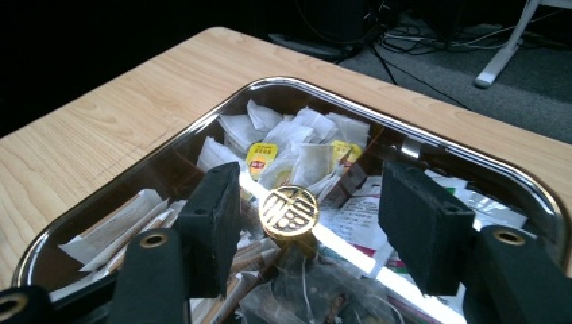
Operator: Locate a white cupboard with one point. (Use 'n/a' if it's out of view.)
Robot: n/a
Operator: Point to a metal tray, then give the depth in cm. (Use 'n/a' if it's out of view.)
Robot: (x=472, y=157), 20.3 cm
Operator: Do you have the tea bags in sight? (yes/no)
Robot: yes
